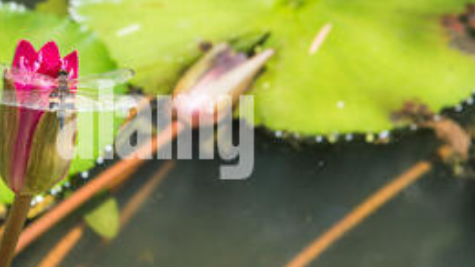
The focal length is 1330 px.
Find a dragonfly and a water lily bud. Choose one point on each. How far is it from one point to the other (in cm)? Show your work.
Dragonfly: pixel (64, 92), depth ≈ 58.9 cm
Water lily bud: pixel (35, 119), depth ≈ 59.8 cm
Difference in the image plane ≈ 1.8 cm
Depth difference = 59.8 − 58.9 = 0.9 cm
Straight-line distance = √(difference in the image plane² + depth difference²) = √(1.8² + 0.9²) = 2.0 cm
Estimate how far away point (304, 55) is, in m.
0.979
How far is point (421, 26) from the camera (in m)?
0.992
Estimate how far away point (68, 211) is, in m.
0.951
